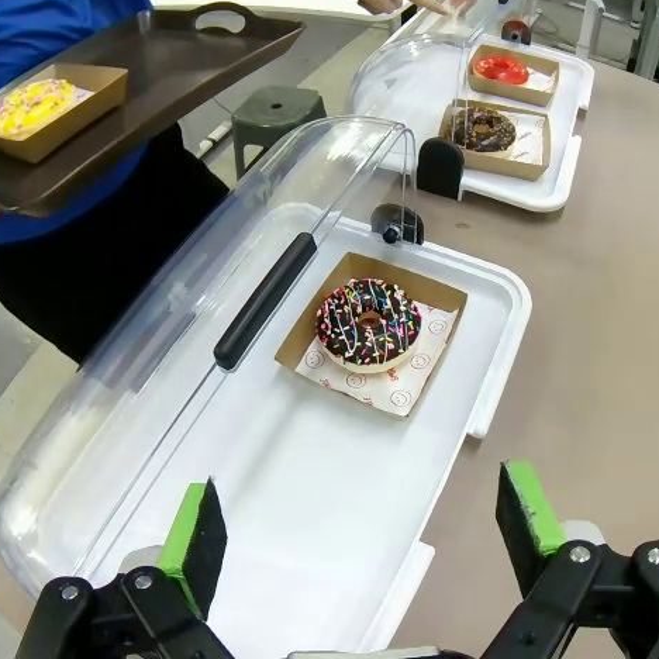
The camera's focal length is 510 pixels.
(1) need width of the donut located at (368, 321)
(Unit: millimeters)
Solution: That'd be about 92 mm.
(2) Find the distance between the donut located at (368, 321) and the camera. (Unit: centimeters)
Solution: Looks like 44.8 cm.
